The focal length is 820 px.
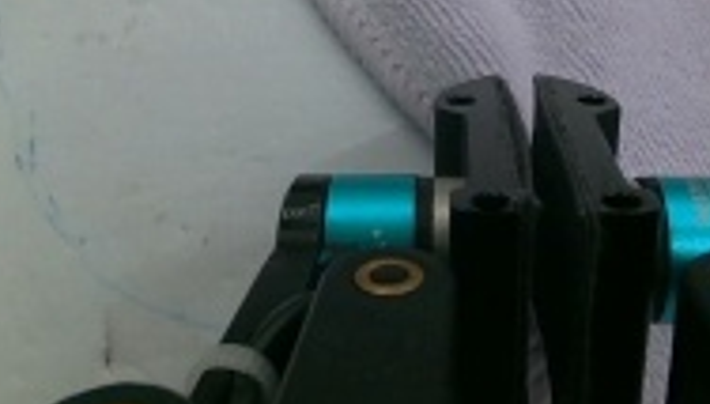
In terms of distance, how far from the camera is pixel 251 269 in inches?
4.28

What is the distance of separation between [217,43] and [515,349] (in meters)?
0.067

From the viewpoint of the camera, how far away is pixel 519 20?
124mm

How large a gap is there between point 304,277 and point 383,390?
0.022 metres

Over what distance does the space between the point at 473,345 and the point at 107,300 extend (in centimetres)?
5.0

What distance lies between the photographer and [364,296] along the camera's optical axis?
2.75 inches

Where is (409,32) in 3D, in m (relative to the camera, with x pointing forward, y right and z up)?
(0.122, 0.008, 0.026)

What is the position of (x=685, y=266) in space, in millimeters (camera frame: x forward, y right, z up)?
(76, 31, -6)

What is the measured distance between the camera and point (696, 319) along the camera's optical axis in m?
0.068

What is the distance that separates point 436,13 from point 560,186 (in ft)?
0.165

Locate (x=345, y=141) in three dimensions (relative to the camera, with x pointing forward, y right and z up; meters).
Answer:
(0.116, -0.001, 0.009)

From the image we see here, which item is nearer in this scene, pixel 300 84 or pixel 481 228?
pixel 481 228

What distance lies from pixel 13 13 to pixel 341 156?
0.053 meters

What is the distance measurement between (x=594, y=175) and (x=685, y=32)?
0.197ft

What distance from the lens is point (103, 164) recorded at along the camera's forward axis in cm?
11.4

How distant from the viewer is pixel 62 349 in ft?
0.344

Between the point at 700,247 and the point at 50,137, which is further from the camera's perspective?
the point at 50,137

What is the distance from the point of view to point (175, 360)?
104 millimetres

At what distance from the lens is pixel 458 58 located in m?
0.107

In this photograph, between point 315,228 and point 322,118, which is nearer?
point 315,228

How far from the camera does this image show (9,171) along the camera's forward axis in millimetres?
114
